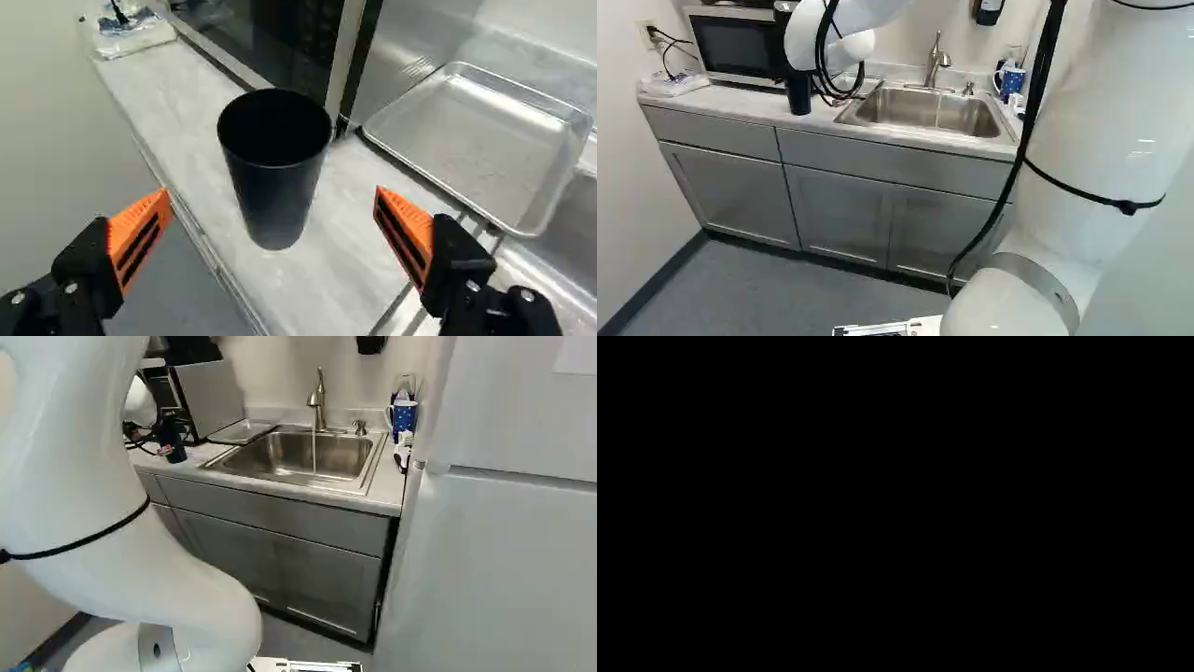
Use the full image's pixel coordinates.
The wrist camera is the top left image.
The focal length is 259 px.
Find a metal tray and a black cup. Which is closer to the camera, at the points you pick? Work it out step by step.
Metal tray: at (482, 142), depth: about 40.5 cm
Black cup: at (278, 178), depth: about 17.8 cm
Compare the depths: 17.8 < 40.5
Closer to the camera: black cup
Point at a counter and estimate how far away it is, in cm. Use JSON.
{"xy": [147, 85], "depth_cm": 51.7}
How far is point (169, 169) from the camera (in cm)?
37.8
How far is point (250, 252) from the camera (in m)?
0.30
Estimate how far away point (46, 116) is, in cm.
69.9
